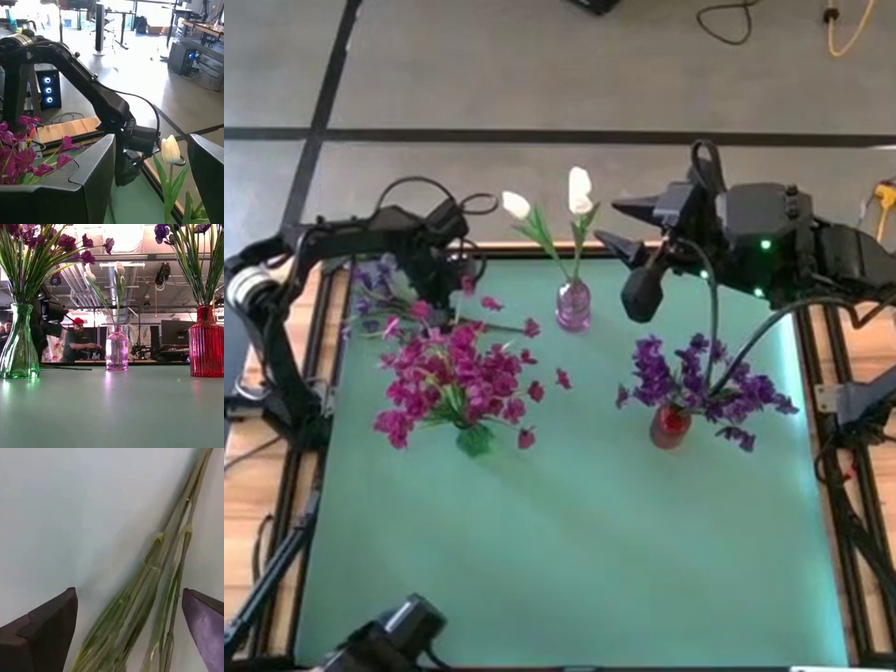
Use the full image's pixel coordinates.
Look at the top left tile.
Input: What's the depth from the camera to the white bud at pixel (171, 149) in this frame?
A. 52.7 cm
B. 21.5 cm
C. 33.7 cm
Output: C
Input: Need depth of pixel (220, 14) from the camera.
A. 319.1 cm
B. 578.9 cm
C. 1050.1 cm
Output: A
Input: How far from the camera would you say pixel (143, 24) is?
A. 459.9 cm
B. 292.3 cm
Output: A
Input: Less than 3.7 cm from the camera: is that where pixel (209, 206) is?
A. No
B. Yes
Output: A
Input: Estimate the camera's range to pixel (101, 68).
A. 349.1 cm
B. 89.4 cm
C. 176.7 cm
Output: A
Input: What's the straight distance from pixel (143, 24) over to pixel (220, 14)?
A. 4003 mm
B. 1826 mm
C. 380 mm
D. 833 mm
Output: B
